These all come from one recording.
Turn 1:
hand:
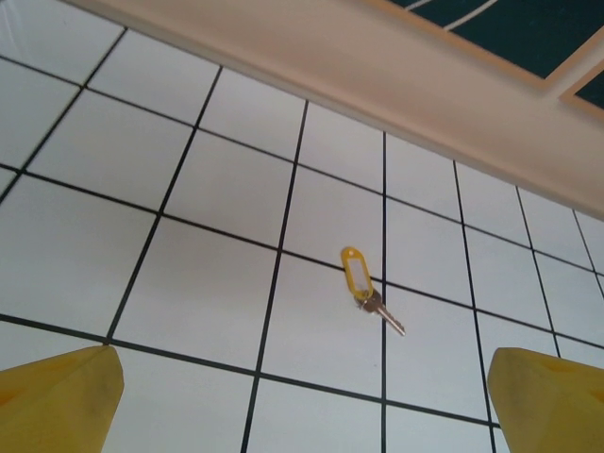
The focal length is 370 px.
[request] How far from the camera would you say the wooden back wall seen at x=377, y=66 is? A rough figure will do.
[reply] About 43 centimeters from the camera.
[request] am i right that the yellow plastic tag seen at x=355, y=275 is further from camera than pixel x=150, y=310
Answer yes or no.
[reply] Yes.
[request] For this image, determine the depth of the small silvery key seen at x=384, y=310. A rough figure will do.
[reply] Roughly 32 centimeters from the viewpoint.
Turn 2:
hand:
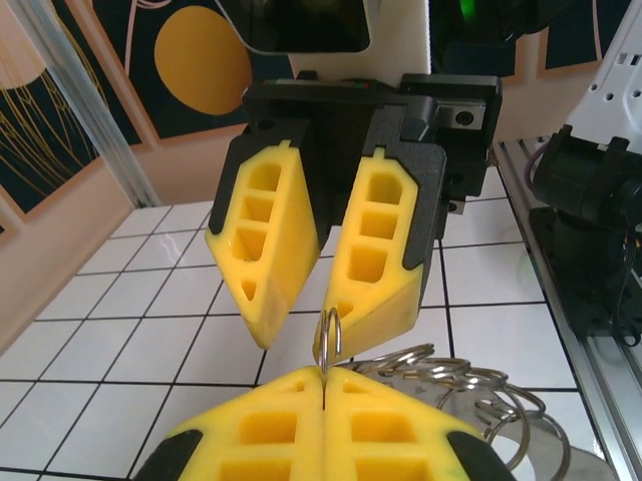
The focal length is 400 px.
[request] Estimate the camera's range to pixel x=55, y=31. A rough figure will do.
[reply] About 68 centimeters.
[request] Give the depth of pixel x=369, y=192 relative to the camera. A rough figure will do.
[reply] Roughly 12 centimeters from the viewpoint.
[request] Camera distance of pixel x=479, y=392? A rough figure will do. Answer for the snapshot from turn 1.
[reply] Pixel x=479, y=392 sits about 31 centimeters away.
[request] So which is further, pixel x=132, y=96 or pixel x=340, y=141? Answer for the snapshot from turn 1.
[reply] Looks like pixel x=340, y=141.
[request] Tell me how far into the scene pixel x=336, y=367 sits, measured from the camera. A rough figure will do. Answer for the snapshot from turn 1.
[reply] I'd estimate 28 centimeters.
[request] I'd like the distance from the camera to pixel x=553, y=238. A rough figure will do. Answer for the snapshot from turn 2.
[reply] About 47 centimeters from the camera.
